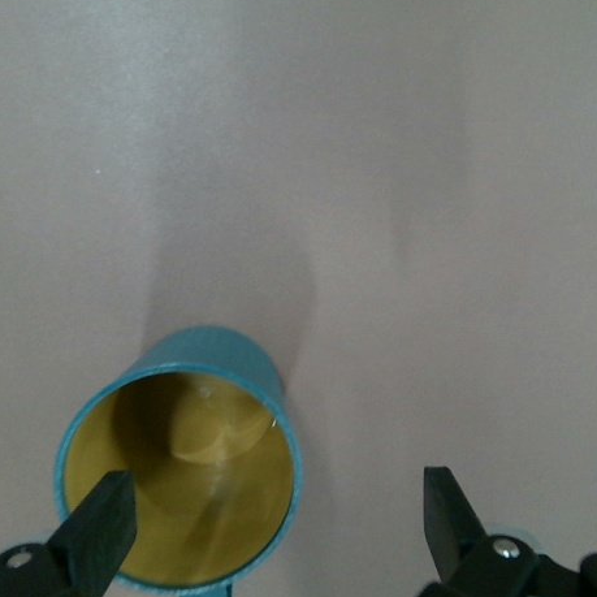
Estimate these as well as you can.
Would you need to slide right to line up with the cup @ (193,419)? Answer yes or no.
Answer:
no
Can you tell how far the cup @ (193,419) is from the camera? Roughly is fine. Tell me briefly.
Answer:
Depth: 10 in.
